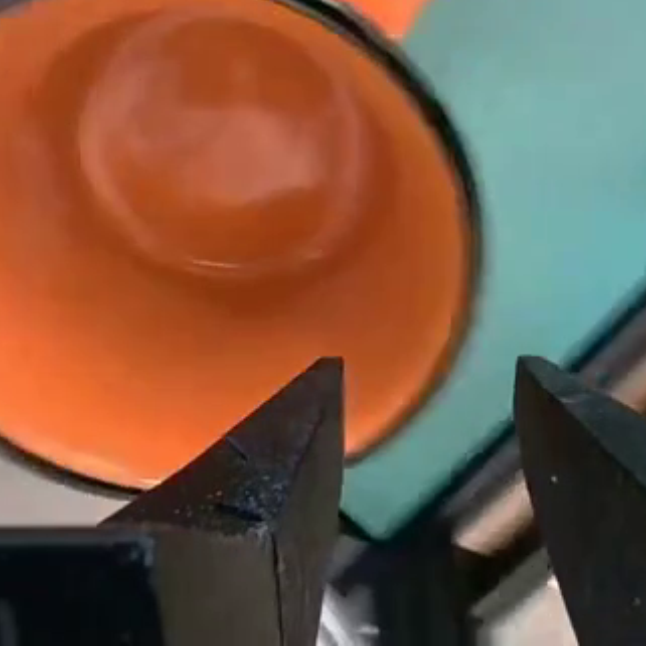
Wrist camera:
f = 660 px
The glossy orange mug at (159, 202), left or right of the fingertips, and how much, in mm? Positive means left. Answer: +75
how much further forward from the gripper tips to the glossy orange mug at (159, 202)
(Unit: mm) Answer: 89
